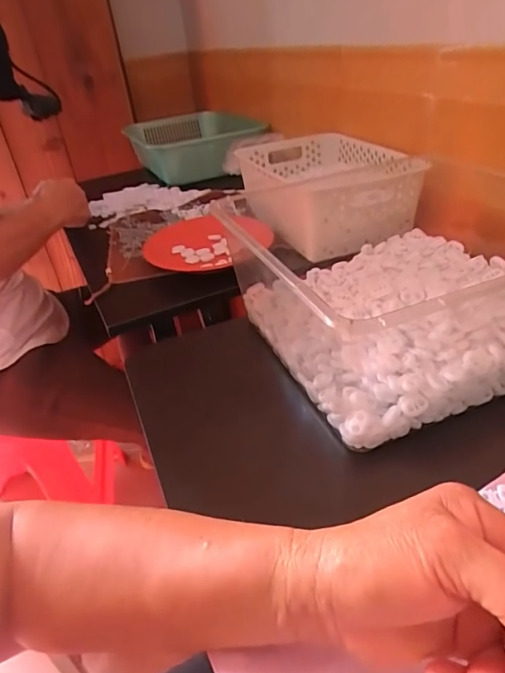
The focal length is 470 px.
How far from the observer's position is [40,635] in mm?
290

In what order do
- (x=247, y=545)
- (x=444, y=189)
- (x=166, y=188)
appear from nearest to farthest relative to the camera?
1. (x=247, y=545)
2. (x=444, y=189)
3. (x=166, y=188)

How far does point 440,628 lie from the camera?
22.3cm

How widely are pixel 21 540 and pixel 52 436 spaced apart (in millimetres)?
608

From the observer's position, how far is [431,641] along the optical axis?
0.220 meters

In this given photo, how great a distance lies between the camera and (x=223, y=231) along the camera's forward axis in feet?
2.406

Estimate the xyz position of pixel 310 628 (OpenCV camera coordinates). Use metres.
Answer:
(0.028, 0.142, 0.226)

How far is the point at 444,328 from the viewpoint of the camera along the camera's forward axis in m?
0.401

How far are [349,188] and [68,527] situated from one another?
19.24 inches

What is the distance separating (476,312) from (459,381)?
0.301 feet

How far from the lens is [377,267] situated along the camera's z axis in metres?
0.544

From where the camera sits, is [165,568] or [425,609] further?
[165,568]

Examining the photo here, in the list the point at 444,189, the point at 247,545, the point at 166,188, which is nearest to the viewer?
the point at 247,545

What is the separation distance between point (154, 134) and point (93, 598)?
1.241 metres

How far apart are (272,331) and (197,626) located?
296 mm

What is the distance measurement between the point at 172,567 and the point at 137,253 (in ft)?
1.830

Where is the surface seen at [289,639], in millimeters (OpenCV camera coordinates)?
(19, 155, 237)

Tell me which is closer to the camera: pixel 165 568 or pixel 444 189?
pixel 165 568

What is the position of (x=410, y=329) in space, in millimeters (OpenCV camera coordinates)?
(141, -6, 416)

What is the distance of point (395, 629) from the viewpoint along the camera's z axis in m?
0.212

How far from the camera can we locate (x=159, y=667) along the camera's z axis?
419mm

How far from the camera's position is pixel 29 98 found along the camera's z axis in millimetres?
728

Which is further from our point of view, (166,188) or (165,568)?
(166,188)
